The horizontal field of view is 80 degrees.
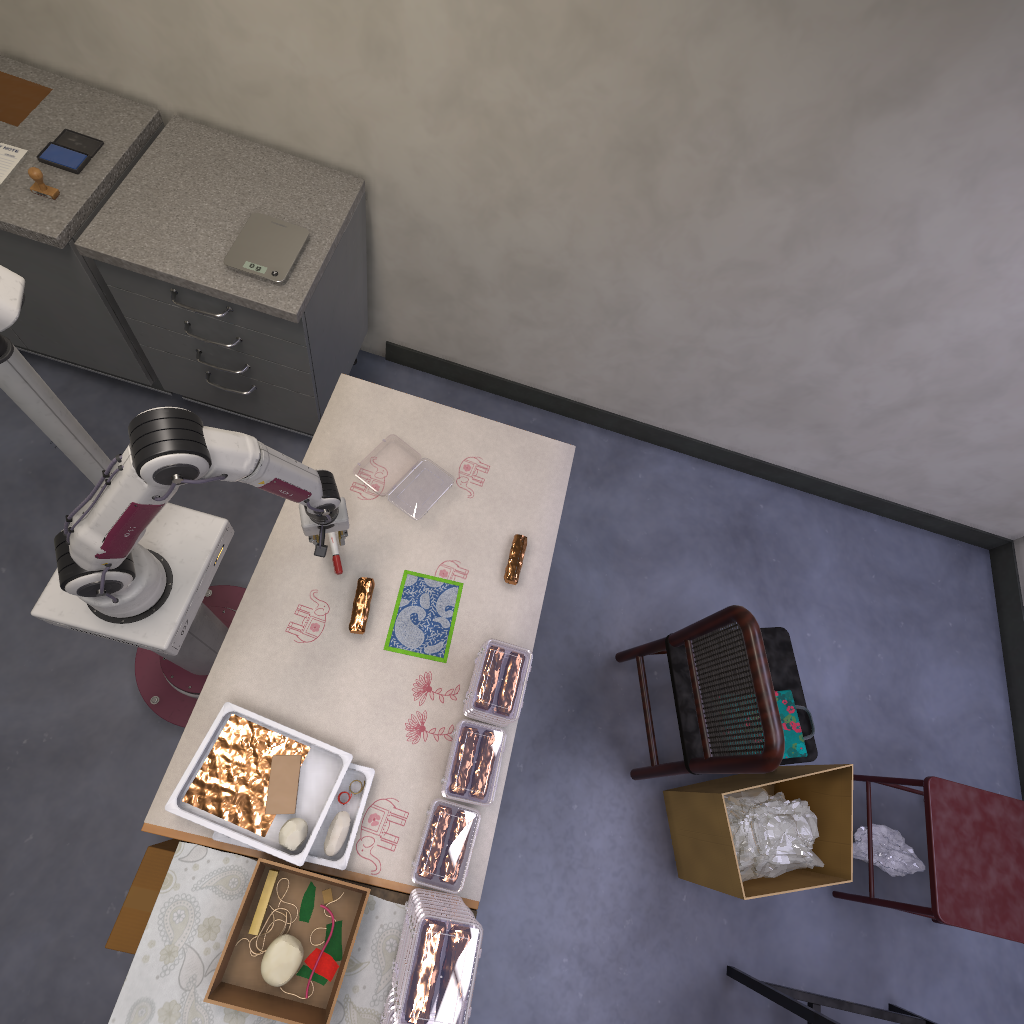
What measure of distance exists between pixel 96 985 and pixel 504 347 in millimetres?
2415

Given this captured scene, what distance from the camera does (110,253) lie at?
1.617 meters

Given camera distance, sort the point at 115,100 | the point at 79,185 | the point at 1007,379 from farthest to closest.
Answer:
1. the point at 1007,379
2. the point at 115,100
3. the point at 79,185

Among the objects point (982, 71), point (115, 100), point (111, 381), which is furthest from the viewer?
point (111, 381)

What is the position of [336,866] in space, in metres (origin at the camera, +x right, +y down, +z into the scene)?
(-0.365, 0.737, 1.258)

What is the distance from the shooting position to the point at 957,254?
1.701 m

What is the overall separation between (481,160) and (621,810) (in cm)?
217.3

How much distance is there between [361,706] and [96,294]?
1494mm

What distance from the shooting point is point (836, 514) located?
2.863 metres

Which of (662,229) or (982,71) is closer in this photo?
(982,71)

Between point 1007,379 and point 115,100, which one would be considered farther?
point 1007,379

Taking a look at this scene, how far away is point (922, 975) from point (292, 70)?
3537 mm

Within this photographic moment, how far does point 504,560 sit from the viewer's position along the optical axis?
5.342ft

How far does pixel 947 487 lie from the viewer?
2.627 metres

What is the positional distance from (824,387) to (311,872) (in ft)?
7.327

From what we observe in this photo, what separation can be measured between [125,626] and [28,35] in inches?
69.90

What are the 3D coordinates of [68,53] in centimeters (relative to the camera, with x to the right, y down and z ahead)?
(-128.9, -133.3, 176.0)

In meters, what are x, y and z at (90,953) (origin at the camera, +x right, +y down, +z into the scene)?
(-1.191, 1.248, 1.712)

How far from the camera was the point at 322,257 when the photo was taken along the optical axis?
5.758ft

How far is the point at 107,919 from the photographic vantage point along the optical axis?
174.8 centimetres

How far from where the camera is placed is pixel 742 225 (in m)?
1.767

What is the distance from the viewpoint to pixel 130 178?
1.727 meters
